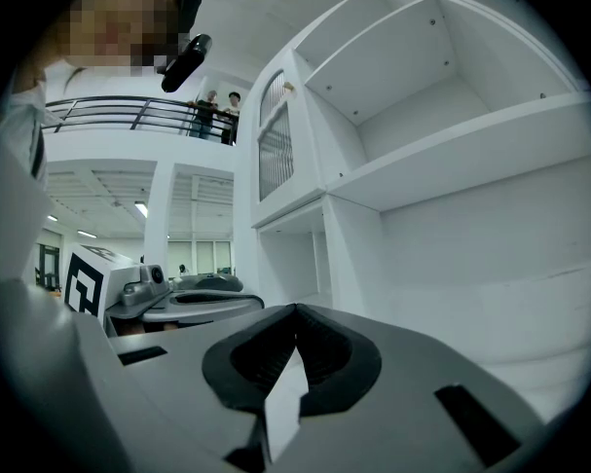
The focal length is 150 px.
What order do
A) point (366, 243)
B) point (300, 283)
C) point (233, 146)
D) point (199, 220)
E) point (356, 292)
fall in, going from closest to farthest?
point (356, 292) → point (366, 243) → point (300, 283) → point (233, 146) → point (199, 220)

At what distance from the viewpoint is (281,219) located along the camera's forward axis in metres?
0.336

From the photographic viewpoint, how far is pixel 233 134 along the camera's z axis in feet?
6.512

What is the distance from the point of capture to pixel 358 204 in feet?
0.938

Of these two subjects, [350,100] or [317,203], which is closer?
[317,203]

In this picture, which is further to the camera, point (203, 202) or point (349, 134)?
point (203, 202)

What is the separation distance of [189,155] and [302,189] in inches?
78.42

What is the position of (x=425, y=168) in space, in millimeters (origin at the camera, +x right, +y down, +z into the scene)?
(176, -91, 147)

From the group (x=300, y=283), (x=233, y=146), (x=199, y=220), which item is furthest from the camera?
(x=199, y=220)

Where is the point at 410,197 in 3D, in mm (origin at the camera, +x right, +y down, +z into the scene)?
(238, -81, 253)

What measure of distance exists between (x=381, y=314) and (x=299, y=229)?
31.7 cm

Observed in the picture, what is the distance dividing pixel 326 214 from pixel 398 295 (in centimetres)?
31.0

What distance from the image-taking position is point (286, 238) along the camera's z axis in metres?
0.483

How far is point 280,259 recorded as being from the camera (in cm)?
46.0

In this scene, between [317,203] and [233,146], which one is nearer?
[317,203]

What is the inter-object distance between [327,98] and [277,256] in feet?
1.583

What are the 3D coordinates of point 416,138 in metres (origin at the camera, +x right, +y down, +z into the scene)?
(0.313, -0.253, 0.271)

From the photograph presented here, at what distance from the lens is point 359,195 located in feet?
0.784

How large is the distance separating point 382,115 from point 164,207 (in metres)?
1.876

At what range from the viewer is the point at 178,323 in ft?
0.286

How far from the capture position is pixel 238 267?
149.6 cm

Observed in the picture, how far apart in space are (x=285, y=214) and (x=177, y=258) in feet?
18.038

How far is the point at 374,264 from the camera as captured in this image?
29.4 cm
